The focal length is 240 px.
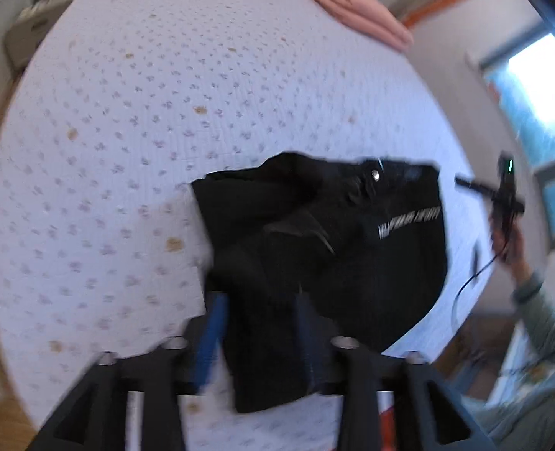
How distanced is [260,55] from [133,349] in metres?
0.639

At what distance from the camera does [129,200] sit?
10.99 inches

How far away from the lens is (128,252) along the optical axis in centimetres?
26.0

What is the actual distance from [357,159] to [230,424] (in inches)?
21.86

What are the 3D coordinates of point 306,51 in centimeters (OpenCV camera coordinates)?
(9.5, -51.5, 56.1)

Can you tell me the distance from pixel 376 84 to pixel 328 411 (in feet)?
3.104

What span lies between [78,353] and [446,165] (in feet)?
3.975

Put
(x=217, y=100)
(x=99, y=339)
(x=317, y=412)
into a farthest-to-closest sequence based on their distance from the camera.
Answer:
(x=217, y=100), (x=317, y=412), (x=99, y=339)

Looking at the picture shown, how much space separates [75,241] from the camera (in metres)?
0.229

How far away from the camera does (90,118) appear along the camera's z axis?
0.892 feet

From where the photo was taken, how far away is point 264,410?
0.276m

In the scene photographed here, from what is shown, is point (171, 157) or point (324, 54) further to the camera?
point (324, 54)

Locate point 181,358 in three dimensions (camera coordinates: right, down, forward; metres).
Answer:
(-0.033, 0.047, 0.069)

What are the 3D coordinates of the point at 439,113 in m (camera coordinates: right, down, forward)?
(0.924, -0.636, 0.997)

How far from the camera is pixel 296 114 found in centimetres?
45.2

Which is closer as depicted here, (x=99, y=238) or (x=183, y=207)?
(x=99, y=238)

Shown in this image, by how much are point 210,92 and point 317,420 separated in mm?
624

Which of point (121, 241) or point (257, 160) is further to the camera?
point (257, 160)

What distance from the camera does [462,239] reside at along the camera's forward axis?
0.700m

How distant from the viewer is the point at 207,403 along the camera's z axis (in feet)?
0.815

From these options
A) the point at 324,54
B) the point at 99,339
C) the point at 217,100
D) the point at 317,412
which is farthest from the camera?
the point at 324,54

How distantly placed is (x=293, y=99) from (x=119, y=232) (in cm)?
42.2

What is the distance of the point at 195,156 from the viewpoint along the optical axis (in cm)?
33.9
